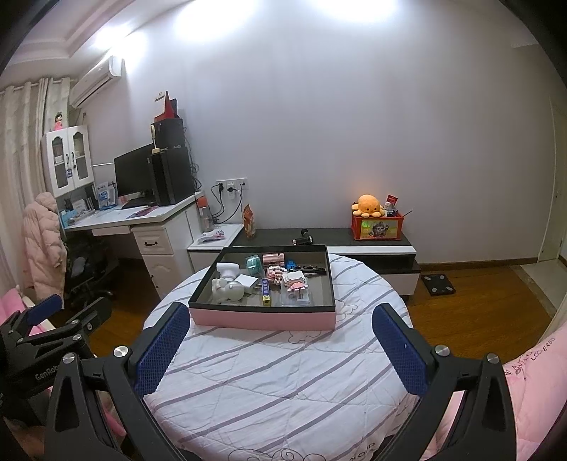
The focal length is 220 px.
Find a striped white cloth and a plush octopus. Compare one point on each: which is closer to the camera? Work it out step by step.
Striped white cloth: at (235, 394), depth ≈ 26.7 cm
Plush octopus: at (369, 207), depth ≈ 124.7 cm
Depths: 26.7 < 124.7
Closer: striped white cloth
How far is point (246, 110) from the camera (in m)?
1.278
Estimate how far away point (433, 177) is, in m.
1.256
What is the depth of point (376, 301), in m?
0.417
